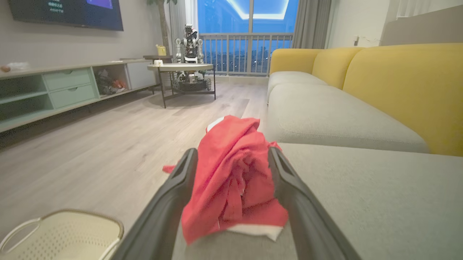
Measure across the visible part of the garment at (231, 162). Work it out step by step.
Physical size ≈ 19.0 cm
Edge pixels: (229, 115), (235, 231)
Size in pixels = √((235 − 229)² + (231 − 115)²) = 116 px
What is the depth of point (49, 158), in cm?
106.8
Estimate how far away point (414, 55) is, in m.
0.737
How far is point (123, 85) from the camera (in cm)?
208.6
